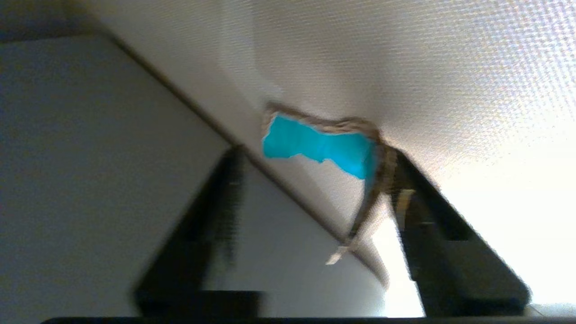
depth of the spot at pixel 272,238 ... 17 cm
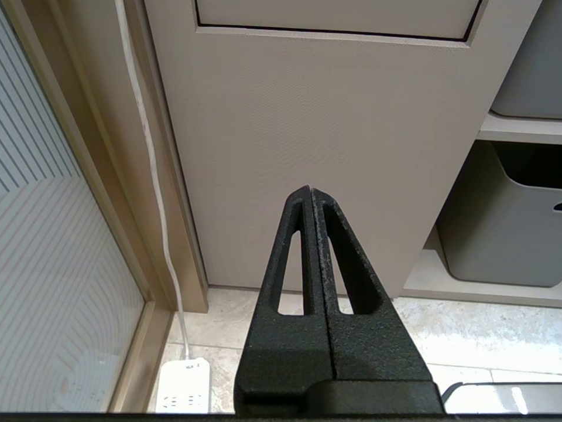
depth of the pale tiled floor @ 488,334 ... 80 cm
